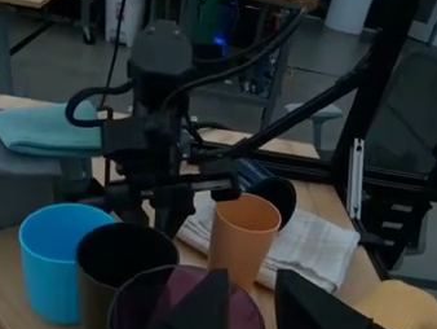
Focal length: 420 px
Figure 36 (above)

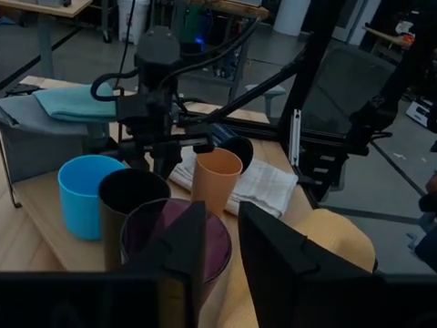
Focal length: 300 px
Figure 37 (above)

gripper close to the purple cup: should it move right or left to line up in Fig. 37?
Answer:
Left.
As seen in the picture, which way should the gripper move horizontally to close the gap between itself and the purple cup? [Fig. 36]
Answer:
Left.
